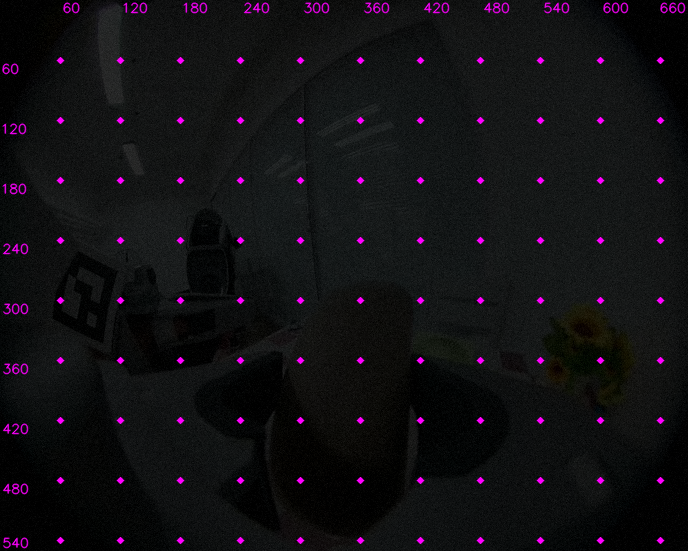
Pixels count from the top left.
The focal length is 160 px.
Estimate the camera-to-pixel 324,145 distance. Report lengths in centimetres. 93.7
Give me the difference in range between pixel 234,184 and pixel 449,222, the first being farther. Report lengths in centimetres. 138.1
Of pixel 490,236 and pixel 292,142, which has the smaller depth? pixel 490,236
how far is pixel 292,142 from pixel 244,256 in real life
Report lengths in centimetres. 180.0
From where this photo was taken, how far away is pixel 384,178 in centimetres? 77.6
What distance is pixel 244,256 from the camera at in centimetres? 225.3
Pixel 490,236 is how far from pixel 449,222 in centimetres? 18.8
